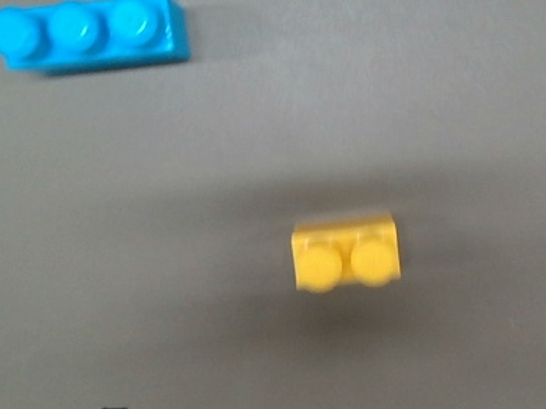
Query: Actual length of the yellow block near x=338, y=253, please. Use centimeters. Tell me briefly.
Result: Roughly 6.1 centimetres at its longest.
Query: I'd like to know the width of the yellow block near x=338, y=253. Use centimeters. Answer in a sentence.
Result: It's about 3.7 centimetres across.
Query: the depth at the blue three-stud brick near x=128, y=30? Use centimeters. Tell me briefly.
Result: Around 29.3 centimetres.
Query: Tell me the distance between the camera and the yellow block near x=338, y=253. Use centimeters. Tell me briefly.
Result: 32.4 centimetres or so.
